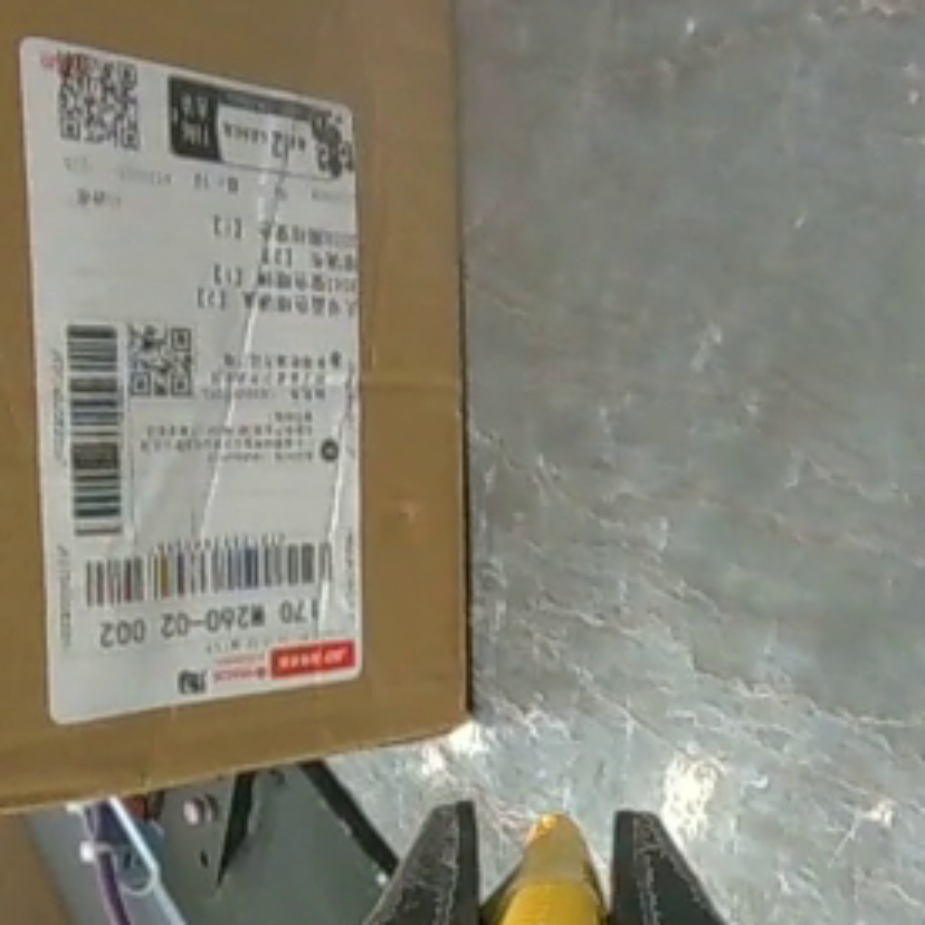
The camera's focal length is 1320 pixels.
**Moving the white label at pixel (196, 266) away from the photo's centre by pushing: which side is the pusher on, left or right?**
right

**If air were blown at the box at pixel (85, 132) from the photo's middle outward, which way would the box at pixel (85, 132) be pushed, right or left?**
left

